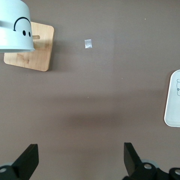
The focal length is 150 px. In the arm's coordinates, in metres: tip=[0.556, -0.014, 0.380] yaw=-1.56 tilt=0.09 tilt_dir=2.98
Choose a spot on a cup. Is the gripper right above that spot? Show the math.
Cup: pixel (5, 28)
Where the gripper would land: (90, 90)
Gap right in the image: about -0.130 m
Gap up in the image: about 0.154 m
Image right, in the arm's axes = (cos(yaw), sin(yaw)) = (cos(-1.56), sin(-1.56)) = (0.011, -1.000)
Image up, in the arm's axes = (-sin(yaw), cos(yaw)) = (1.000, 0.011)
Move = gap right * image right + gap up * image up = -0.130 * (0.011, -1.000) + 0.154 * (1.000, 0.011) = (0.153, 0.132) m
Target = tip + move = (0.556, -0.014) + (0.153, 0.132) = (0.709, 0.118) m
Length of the move = sqrt(0.153^2 + 0.132^2) = 0.202 m
Lined up (within 0.02 m)? 0.202 >= 0.02, so no
